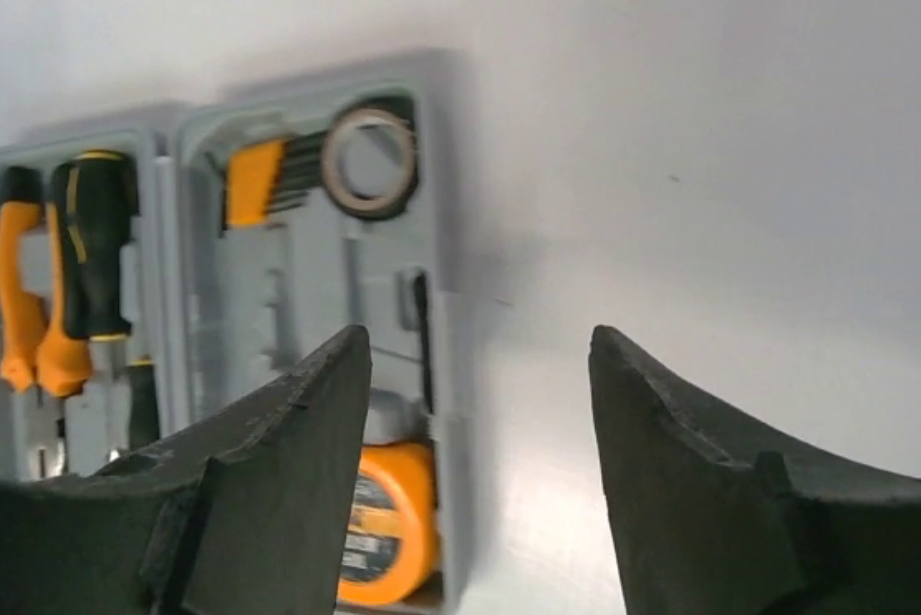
For the case at pixel [315, 280] versus the tape measure at pixel [385, 521] in the camera frame, the vertical direction is up.
Side of the gripper the case at pixel [315, 280] is on (as seen in the image): left
As seen in the photo, from the tape measure at pixel [385, 521] the gripper is off to the right.
